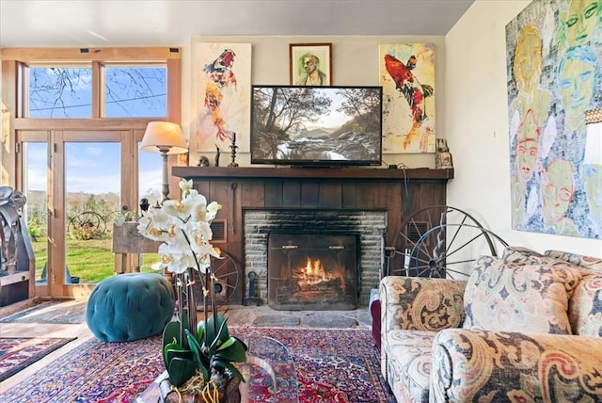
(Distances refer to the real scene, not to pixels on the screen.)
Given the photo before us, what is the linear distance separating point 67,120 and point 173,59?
4.40ft

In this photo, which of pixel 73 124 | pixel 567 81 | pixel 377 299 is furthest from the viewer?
pixel 73 124

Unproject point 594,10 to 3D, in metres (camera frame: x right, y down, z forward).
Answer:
(1.42, -0.92, 1.63)

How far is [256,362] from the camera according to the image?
1446mm

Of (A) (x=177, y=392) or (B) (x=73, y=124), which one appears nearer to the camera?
(A) (x=177, y=392)

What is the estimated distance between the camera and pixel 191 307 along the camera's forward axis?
1.07 meters

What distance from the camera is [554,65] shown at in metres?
1.90

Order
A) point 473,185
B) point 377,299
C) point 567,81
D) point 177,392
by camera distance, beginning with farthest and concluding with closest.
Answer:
point 473,185 → point 377,299 → point 567,81 → point 177,392

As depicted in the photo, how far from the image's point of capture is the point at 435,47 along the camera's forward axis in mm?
3445

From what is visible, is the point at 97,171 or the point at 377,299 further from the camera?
the point at 97,171

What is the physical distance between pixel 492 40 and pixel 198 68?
8.74 ft

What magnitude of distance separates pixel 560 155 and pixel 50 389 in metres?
3.10

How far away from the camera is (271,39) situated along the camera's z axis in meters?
3.48

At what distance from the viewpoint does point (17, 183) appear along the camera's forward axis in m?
3.71

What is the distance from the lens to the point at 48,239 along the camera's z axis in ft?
12.1

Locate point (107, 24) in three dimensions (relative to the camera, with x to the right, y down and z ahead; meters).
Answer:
(-1.85, -1.69, 3.23)

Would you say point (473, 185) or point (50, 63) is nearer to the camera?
point (473, 185)

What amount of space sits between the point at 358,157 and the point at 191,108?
1.83 meters

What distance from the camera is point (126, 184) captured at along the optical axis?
12.1 ft

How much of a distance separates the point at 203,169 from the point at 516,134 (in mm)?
2557

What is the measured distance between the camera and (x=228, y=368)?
1057 millimetres

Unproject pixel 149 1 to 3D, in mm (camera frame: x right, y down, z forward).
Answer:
(-1284, -1690, 2846)

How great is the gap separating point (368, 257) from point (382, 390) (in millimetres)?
1625
